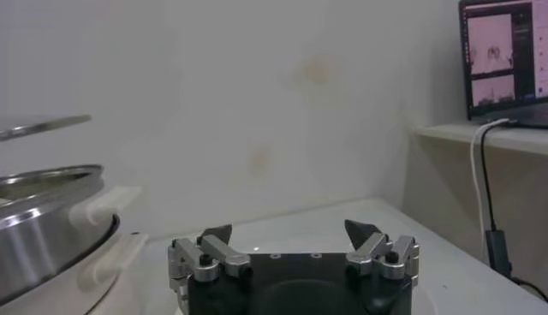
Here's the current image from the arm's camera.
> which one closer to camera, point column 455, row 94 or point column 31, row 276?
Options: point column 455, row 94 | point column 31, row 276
point column 31, row 276
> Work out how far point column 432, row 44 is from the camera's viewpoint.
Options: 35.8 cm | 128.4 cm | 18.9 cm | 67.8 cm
67.8 cm
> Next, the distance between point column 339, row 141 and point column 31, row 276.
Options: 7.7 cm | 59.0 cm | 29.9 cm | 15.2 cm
59.0 cm
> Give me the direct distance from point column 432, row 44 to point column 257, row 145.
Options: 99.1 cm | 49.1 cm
49.1 cm
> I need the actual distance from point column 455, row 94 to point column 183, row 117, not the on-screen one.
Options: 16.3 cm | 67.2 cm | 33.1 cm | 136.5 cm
67.2 cm
